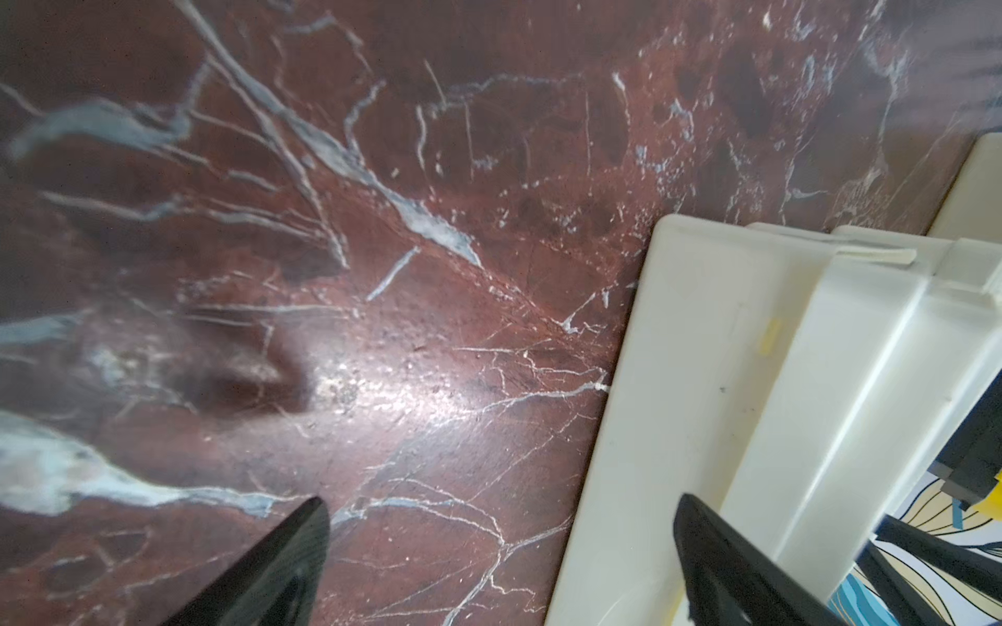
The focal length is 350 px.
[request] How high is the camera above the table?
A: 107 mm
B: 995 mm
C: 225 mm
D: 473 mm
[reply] A
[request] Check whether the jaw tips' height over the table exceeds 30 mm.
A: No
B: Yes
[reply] B
